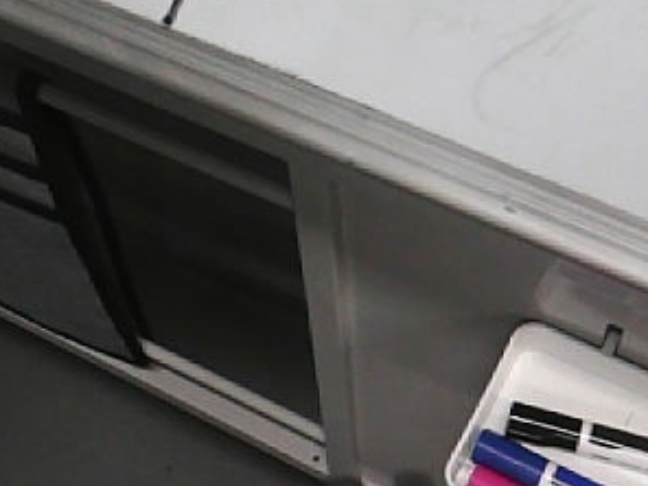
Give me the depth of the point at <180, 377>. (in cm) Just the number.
74.0
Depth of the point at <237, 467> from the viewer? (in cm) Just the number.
115.4
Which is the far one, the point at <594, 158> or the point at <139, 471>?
point at <139, 471>
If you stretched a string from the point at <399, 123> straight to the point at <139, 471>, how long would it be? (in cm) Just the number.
89.5
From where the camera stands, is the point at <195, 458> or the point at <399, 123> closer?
point at <399, 123>
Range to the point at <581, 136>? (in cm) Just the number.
31.6
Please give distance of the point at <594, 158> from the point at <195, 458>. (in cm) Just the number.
91.2
